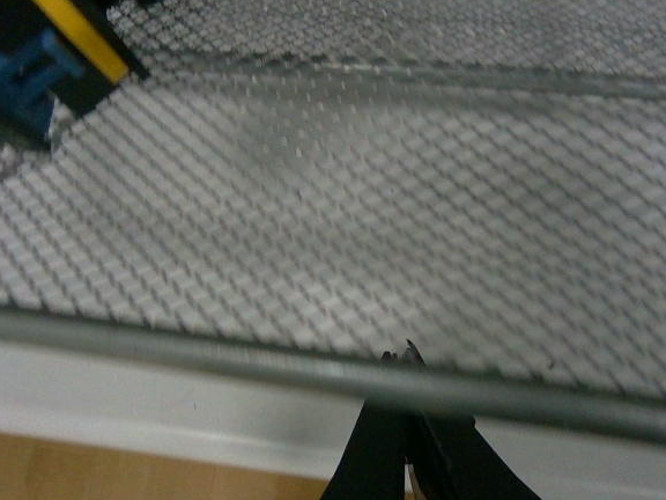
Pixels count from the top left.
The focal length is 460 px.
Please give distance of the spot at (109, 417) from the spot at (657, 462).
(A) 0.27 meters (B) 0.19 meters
B

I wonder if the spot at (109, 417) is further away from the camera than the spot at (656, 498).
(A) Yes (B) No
A

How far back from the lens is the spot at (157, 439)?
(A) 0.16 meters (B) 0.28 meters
A

